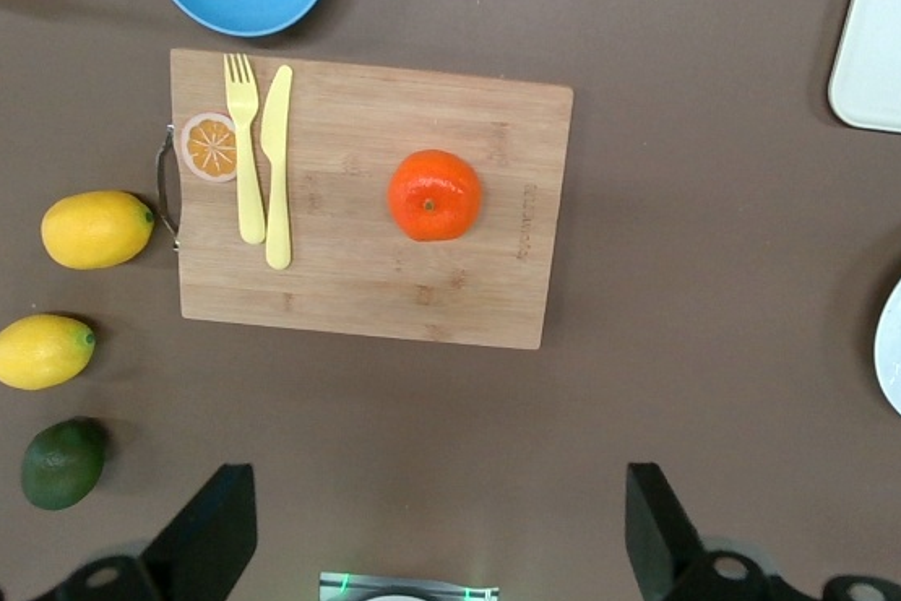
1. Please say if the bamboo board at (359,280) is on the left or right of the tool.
Left, that's it.
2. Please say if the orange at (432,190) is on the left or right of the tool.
Left, that's it.
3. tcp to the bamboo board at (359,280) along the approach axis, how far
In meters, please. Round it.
I'd say 0.40 m.
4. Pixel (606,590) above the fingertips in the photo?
No.
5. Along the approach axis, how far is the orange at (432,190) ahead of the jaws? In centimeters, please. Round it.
Estimated 33 cm.
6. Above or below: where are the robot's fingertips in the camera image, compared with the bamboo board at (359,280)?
The robot's fingertips appear below the bamboo board at (359,280) in the camera image.
